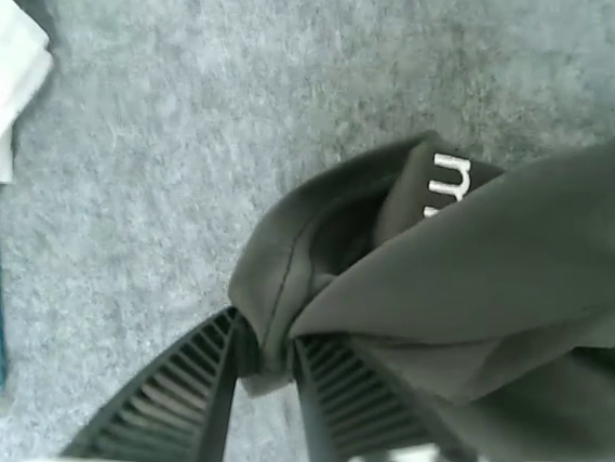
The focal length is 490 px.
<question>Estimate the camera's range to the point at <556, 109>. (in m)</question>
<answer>Roughly 0.192 m from the viewpoint.</answer>
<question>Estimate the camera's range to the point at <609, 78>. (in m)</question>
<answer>Roughly 0.191 m from the viewpoint.</answer>
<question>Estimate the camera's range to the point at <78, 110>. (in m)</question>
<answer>Roughly 0.195 m from the viewpoint.</answer>
